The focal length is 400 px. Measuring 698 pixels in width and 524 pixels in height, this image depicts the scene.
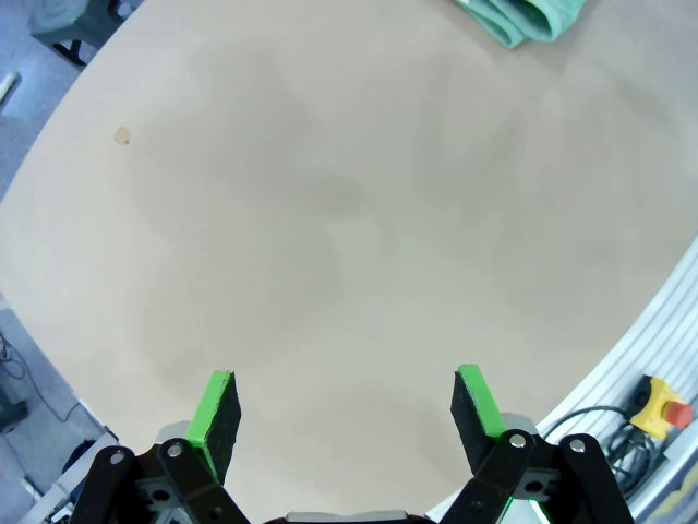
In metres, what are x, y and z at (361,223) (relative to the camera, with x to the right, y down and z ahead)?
(0.012, -0.038, 0.330)

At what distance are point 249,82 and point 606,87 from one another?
0.346 metres

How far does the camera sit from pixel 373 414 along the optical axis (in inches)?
13.95

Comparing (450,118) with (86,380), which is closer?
(450,118)

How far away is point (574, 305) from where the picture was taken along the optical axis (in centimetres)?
33.8

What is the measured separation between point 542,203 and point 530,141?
0.057 metres

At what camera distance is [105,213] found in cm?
33.2

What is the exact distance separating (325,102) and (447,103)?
10.5 centimetres

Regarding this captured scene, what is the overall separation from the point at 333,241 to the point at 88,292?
25.5 cm

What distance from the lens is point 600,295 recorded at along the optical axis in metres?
0.336

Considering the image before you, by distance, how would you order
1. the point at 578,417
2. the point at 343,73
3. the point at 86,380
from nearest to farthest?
the point at 343,73 < the point at 86,380 < the point at 578,417

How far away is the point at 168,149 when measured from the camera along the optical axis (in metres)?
0.323

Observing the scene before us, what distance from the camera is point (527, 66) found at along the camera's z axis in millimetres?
307

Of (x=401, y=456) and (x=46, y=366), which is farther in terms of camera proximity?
(x=46, y=366)

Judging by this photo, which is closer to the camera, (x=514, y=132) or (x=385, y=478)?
(x=514, y=132)

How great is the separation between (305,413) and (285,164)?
22.7 cm

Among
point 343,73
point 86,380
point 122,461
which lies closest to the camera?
point 122,461

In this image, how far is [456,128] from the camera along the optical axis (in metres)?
0.317

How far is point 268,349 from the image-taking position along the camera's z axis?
347mm

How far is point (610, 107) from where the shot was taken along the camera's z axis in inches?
12.19

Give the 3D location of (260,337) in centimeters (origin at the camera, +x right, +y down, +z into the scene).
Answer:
(-7.9, 6.2, 34.6)

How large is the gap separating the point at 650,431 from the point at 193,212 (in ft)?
2.216

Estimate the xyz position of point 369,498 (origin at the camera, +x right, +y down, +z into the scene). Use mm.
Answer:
(23, 241, 369)
